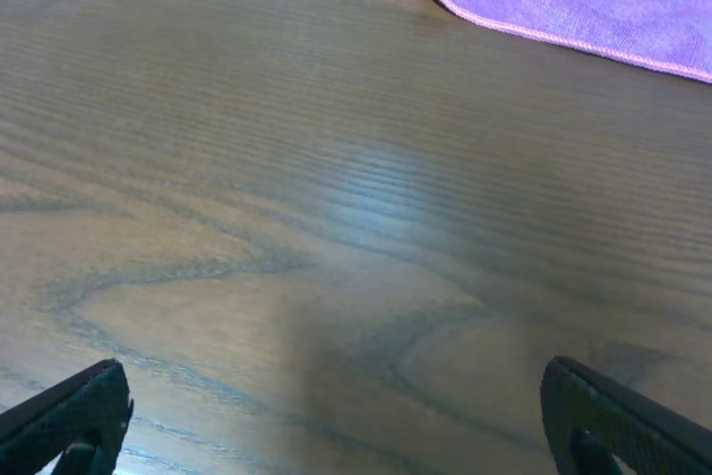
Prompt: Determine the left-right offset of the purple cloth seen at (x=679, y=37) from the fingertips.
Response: right by 8.1 in

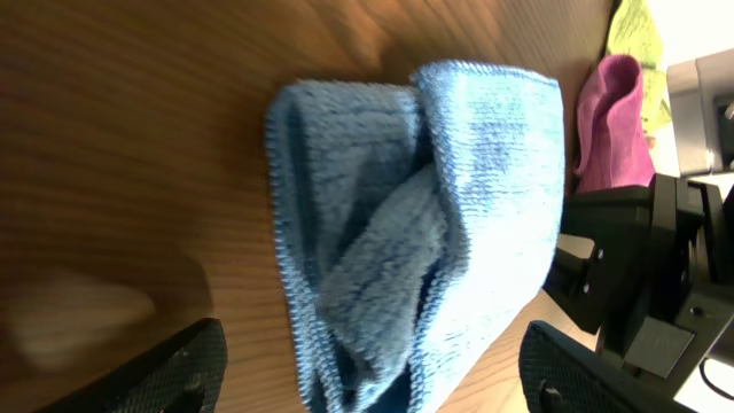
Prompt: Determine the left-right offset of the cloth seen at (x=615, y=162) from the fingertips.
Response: right by 9.8 in

